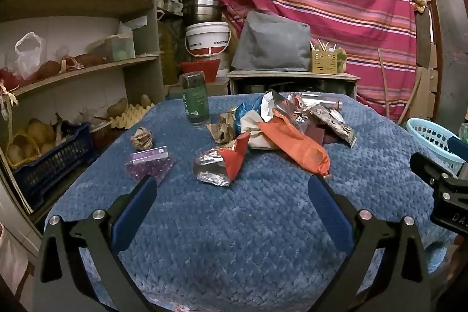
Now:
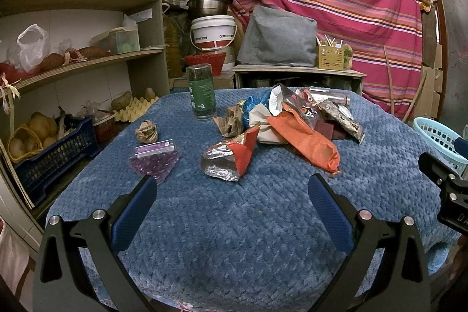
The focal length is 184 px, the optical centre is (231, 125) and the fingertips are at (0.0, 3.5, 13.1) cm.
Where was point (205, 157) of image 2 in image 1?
[197, 163]
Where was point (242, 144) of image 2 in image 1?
[233, 150]
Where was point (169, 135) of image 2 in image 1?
[164, 142]
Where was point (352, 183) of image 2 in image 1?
[342, 186]
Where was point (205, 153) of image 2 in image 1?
[198, 159]
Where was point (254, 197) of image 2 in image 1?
[245, 201]
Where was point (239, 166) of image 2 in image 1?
[230, 172]
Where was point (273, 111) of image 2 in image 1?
[265, 117]
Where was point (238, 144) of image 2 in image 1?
[229, 150]
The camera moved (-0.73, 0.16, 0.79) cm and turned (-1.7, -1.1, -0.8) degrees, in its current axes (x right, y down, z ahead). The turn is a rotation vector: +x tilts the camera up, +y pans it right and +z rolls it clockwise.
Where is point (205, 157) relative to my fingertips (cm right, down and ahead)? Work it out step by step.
Same point in image 1: (197, 163)
Lens distortion: small
Corrected for the turn = (197, 163) rotated by (1.7, 1.1, 0.8) degrees = (200, 157)
Disparity in x = 200 - 205 = -5 px, too small to triangulate
Depth by eye ≈ 22.1 cm
Right of the camera ≈ -3.2 cm
Down from the camera ≈ 4.0 cm
From the fingertips = (right, down, depth) - fingertips = (-3.2, 4.0, 22.1) - (0.0, 3.5, 13.1) = (-3.2, 0.5, 9.0) cm
Would closing now pinch that exact spot? no
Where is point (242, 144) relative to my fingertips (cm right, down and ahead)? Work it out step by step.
Same point in image 1: (233, 150)
Lens distortion: small
Corrected for the turn = (233, 150) rotated by (1.7, 1.1, 0.8) degrees = (236, 145)
Disparity in x = 236 - 242 = -6 px, too small to triangulate
Depth by eye ≈ 23.3 cm
Right of the camera = (x - centre x) · depth / focal length = (242 - 231) · 23.3 / 184 = 1.4 cm
Down from the camera = (y - centre y) · depth / focal length = (144 - 125) · 23.3 / 184 = 2.4 cm
From the fingertips = (right, down, depth) - fingertips = (1.4, 2.4, 23.3) - (0.0, 3.5, 13.1) = (1.4, -1.1, 10.2) cm
Would closing now pinch that exact spot? no
